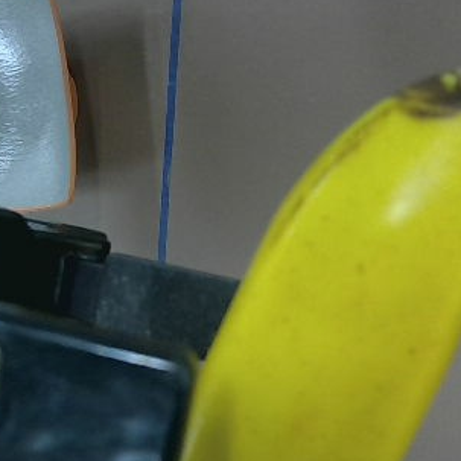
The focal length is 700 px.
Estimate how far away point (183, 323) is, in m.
0.191
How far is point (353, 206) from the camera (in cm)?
10.2
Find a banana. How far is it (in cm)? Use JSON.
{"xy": [332, 353], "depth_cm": 10.4}
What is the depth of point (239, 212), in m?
0.558
